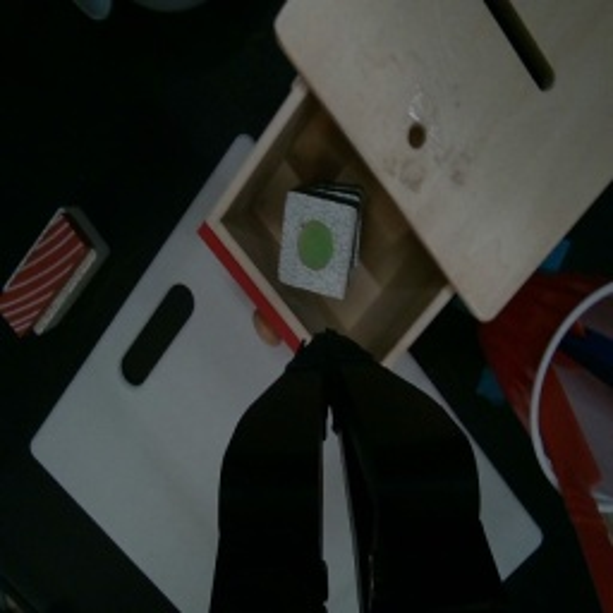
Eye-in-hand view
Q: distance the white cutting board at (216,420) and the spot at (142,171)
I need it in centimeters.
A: 16.1 centimetres.
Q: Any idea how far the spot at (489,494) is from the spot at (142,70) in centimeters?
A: 38.0 centimetres.
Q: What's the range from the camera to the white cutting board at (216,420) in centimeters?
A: 31.9 centimetres.
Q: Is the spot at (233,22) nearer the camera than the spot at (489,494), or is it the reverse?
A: The spot at (233,22).
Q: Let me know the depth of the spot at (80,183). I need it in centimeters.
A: 28.5 centimetres.
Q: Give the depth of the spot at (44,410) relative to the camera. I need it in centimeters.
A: 31.8 centimetres.
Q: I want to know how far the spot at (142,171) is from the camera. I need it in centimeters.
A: 28.3 centimetres.
